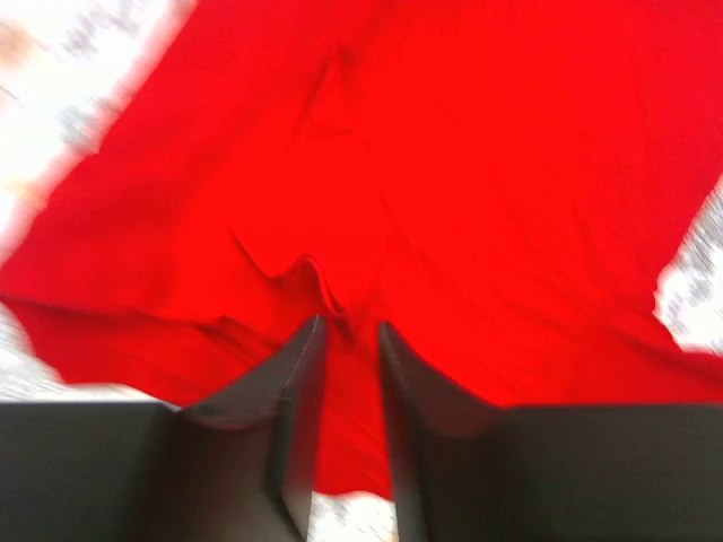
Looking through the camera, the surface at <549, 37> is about 29.7 centimeters away.
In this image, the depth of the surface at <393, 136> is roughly 28.7 centimeters.
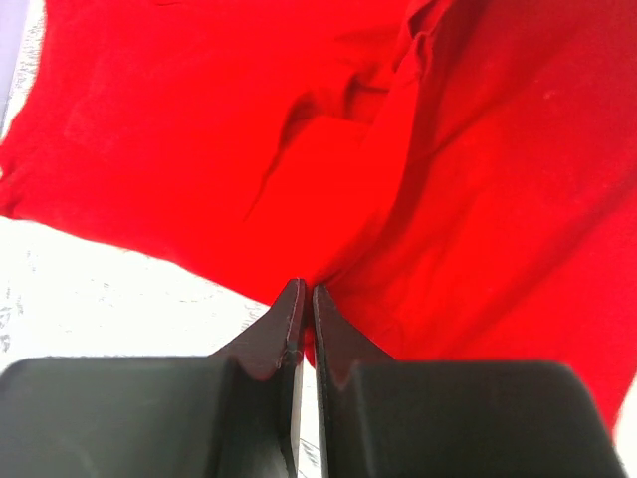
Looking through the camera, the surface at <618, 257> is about 17.9 centimeters away.
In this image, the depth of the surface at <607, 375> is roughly 17.9 centimeters.
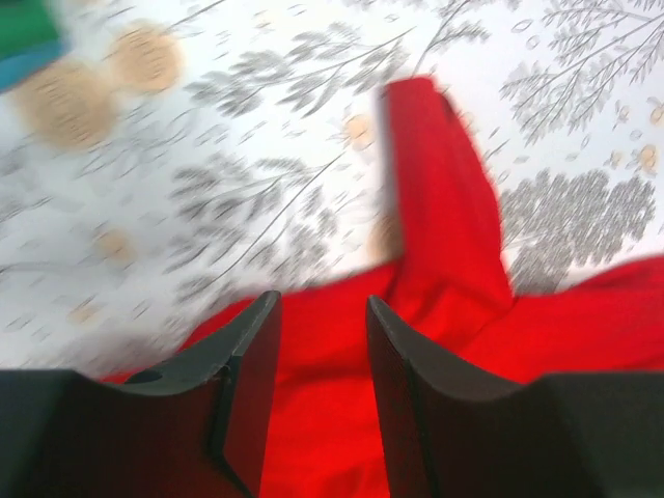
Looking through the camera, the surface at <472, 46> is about 21.4 centimeters away.
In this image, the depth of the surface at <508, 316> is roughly 25.5 centimeters.
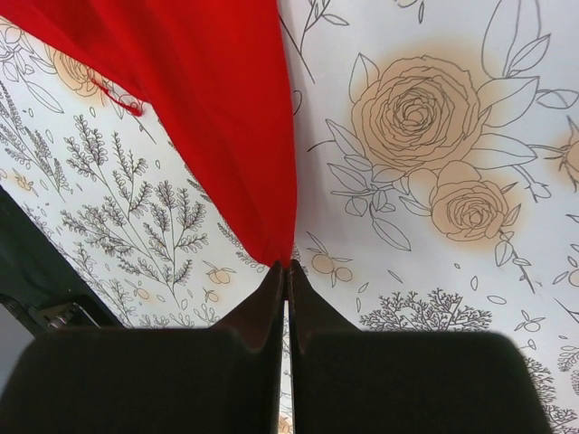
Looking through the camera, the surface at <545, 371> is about 16.0 centimeters away.
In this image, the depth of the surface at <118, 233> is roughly 20.5 centimeters.
